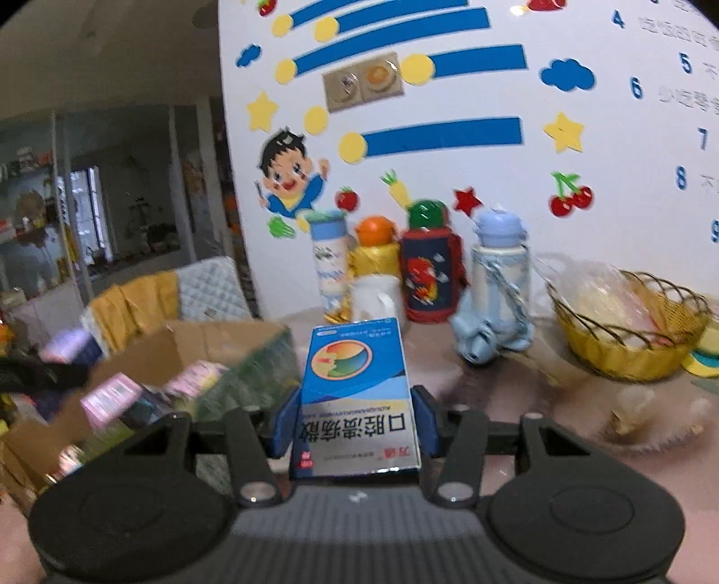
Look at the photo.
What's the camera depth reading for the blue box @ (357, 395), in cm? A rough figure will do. 14 cm
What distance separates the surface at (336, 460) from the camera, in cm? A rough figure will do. 11 cm
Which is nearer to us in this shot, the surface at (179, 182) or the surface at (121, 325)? The surface at (121, 325)
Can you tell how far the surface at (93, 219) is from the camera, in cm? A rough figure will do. 313 cm
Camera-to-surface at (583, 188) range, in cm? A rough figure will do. 42 cm
